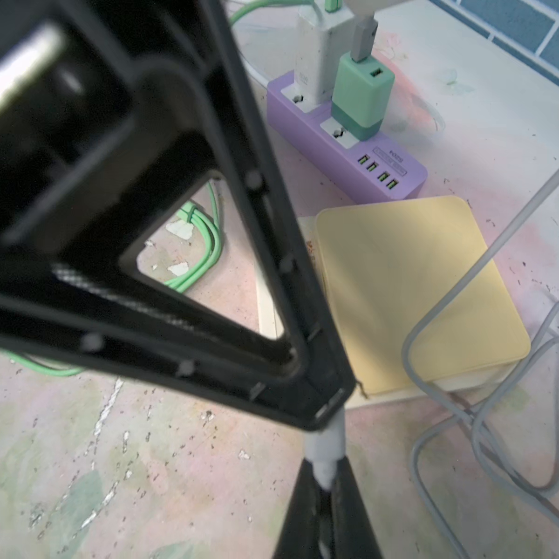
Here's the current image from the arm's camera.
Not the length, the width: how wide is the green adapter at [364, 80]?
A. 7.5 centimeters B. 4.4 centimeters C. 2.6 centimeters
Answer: B
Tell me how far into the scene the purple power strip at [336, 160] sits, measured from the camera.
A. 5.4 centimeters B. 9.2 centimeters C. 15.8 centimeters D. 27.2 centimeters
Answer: D
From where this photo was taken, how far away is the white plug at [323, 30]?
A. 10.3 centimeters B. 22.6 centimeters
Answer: B
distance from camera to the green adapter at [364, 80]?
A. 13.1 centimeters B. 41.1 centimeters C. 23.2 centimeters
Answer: C
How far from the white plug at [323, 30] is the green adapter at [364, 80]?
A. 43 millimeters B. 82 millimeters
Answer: A
